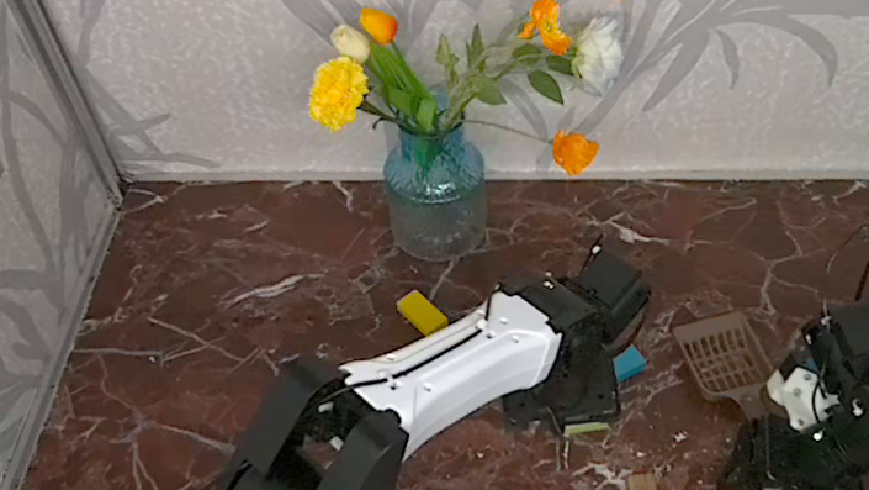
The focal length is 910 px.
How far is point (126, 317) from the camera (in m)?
1.094
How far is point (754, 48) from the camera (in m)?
1.127
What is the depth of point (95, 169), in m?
1.217
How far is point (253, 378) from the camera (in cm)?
104.2
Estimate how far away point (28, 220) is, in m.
1.081
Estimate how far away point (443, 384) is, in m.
0.595
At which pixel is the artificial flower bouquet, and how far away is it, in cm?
(359, 79), 92.4 cm
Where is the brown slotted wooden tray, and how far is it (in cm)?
(729, 361), 105.2 cm
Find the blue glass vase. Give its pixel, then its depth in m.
(435, 184), 1.059 m
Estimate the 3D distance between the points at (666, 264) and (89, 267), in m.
0.759
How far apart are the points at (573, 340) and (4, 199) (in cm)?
71.8
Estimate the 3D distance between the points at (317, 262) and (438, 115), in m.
0.258
